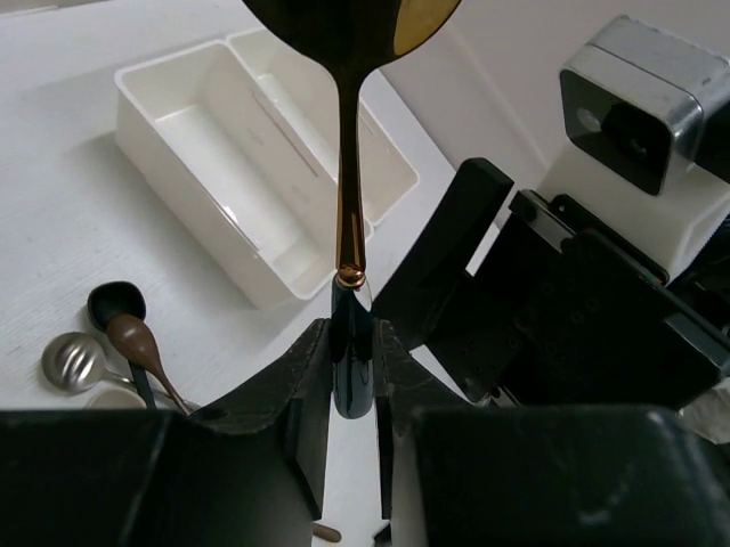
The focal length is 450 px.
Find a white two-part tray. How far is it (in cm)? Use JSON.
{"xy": [226, 124], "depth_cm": 53.8}
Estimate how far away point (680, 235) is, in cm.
14.7
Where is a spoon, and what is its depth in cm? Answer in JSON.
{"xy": [354, 37], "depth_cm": 10.7}
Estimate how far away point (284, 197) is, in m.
0.56
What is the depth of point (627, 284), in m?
0.15
